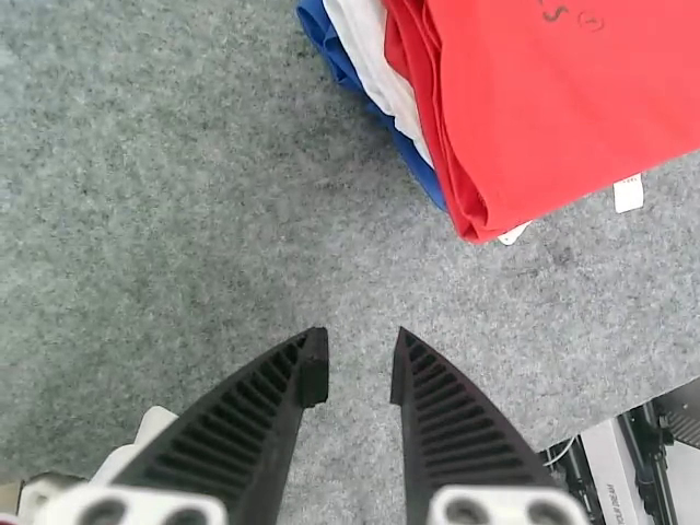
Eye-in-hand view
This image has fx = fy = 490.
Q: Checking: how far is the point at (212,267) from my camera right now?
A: About 0.221 m.
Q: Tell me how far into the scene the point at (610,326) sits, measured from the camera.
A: About 0.283 m.
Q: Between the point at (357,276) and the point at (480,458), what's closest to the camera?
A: The point at (480,458).
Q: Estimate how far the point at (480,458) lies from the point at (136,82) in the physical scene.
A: About 0.201 m.
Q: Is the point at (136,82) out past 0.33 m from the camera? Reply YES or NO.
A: NO.
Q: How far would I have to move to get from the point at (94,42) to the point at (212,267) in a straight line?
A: About 0.104 m.
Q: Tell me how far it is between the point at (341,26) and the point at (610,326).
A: About 0.217 m.
